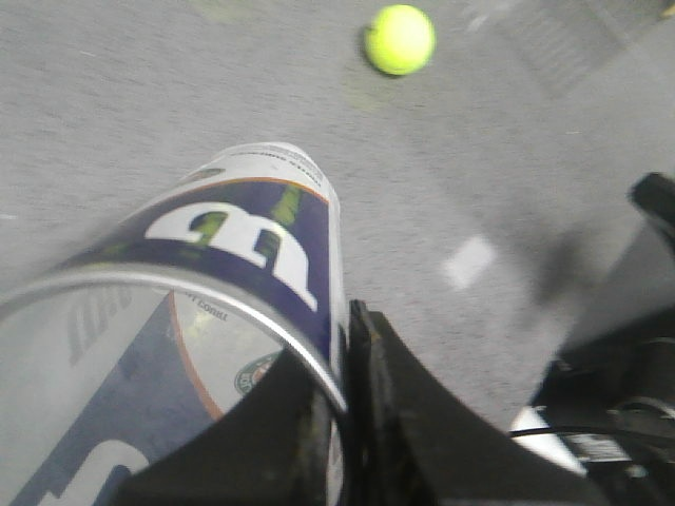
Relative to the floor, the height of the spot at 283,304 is 25.7cm.
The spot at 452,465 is 29.2cm above the floor.
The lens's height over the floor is 34.7cm.
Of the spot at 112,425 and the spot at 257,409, the spot at 112,425 is lower.
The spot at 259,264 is 25.2cm above the floor.
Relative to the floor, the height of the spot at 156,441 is 19.6cm.
